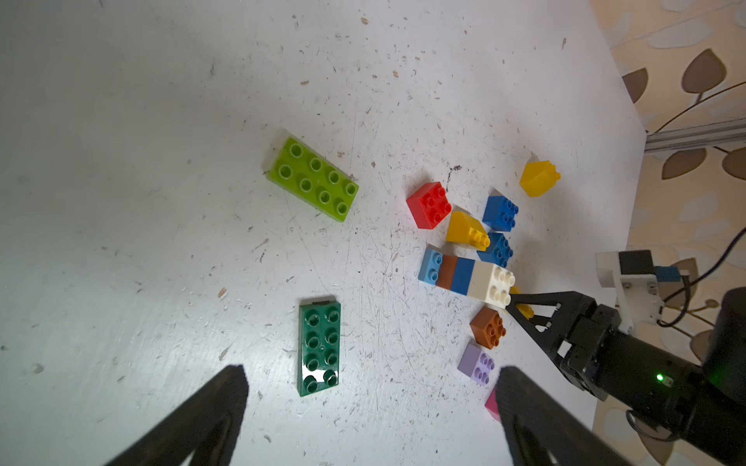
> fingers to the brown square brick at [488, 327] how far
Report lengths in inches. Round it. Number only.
10
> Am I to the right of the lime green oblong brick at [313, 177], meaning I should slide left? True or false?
True.
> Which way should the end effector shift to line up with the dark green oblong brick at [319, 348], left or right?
left
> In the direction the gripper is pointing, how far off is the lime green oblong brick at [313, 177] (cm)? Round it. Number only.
13
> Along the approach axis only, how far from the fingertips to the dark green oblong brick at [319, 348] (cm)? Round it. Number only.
8
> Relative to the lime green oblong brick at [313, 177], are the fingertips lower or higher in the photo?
Lower.
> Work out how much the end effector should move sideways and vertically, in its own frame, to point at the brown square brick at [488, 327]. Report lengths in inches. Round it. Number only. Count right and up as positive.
[5, -5]
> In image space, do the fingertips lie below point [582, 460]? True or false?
False.
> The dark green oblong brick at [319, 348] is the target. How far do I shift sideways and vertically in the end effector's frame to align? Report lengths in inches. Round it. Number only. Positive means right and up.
[-2, -3]
